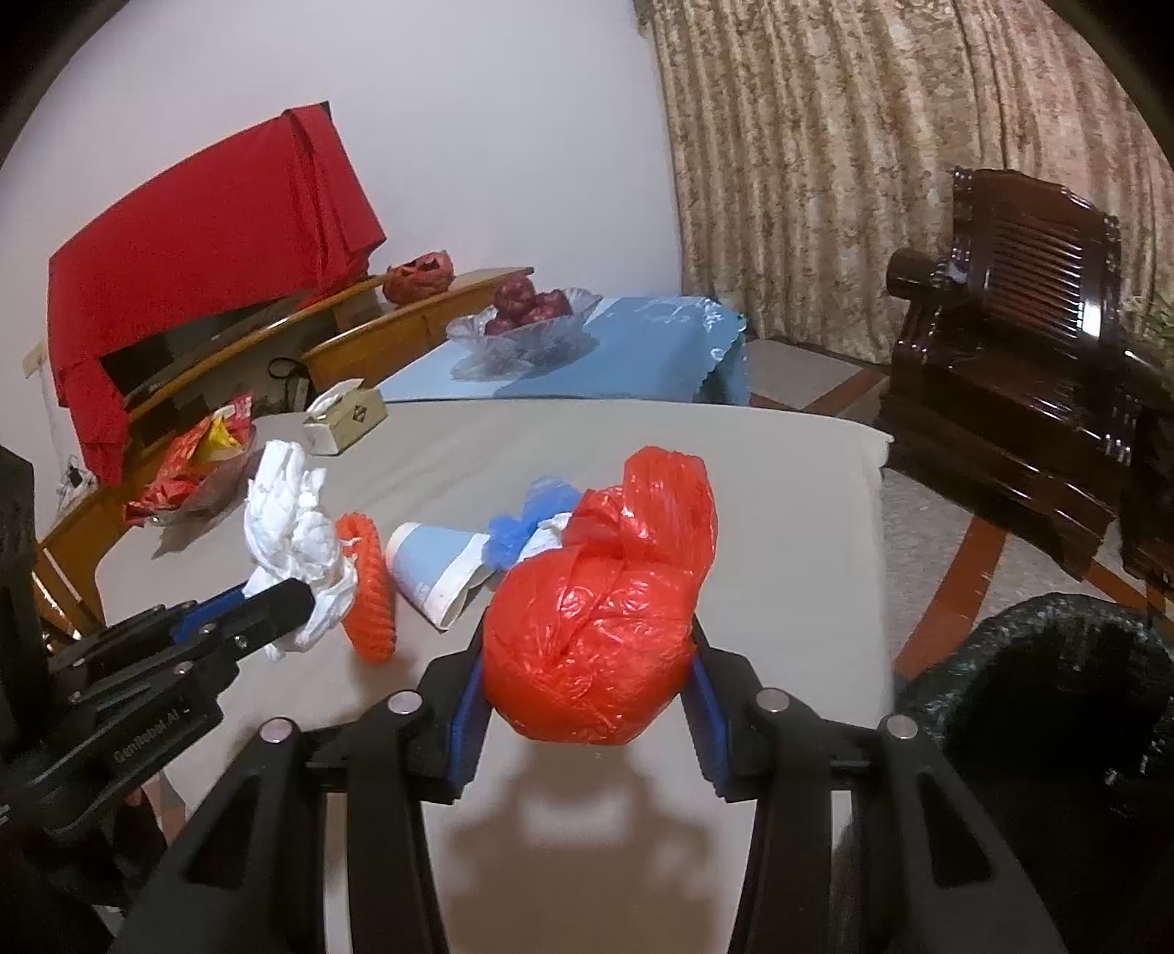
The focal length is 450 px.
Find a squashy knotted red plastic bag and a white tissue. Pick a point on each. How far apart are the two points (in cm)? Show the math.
Squashy knotted red plastic bag: at (588, 647), depth ≈ 8.9 cm
White tissue: at (291, 538), depth ≈ 14.9 cm
Offset in the image plane ≈ 11.7 cm
Depth offset = 14.9 − 8.9 = 6.0 cm
Straight-line distance = √(offset in the image plane² + depth offset²) = √(11.7² + 6.0²) = 13.1 cm
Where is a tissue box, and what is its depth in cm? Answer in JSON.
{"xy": [348, 409], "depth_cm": 59.6}
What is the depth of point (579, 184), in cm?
176.7
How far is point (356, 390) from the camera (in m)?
0.627
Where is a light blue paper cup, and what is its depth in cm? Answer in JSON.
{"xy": [434, 564], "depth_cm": 31.2}
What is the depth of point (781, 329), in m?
2.064
